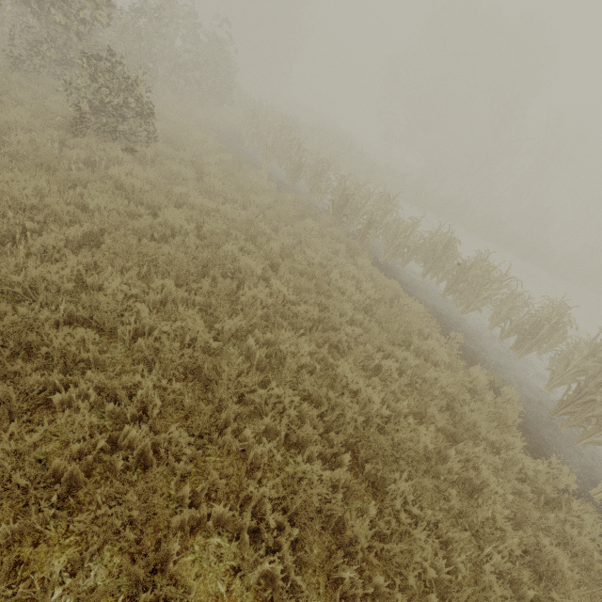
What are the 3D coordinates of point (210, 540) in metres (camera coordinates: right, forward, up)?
(-0.88, 2.92, -2.32)

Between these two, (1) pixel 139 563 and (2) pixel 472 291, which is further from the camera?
(2) pixel 472 291

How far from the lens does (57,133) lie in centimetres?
783

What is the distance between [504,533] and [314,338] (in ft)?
12.5

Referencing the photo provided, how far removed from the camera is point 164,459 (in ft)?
10.9

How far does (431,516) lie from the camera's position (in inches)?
151

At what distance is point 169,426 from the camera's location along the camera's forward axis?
3.52m

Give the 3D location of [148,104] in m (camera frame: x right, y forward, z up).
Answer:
(-4.38, 8.63, 5.62)

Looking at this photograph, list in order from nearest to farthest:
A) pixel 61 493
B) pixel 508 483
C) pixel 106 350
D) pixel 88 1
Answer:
pixel 61 493 → pixel 106 350 → pixel 508 483 → pixel 88 1

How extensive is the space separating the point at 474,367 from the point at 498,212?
98.6 ft

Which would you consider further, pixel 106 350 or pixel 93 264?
pixel 93 264

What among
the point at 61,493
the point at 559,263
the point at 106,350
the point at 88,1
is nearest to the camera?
the point at 61,493

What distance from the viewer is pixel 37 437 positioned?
274cm

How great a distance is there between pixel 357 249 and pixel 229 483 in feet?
26.0

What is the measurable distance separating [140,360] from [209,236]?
341cm

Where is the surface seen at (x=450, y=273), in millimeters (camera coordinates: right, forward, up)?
(5456, 11016, 1016)

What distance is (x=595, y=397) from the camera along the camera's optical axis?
22.1 feet

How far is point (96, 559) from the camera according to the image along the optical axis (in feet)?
8.61

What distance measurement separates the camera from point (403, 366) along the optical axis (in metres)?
6.09

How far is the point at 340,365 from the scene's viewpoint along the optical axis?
4.99 meters

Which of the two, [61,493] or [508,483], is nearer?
[61,493]
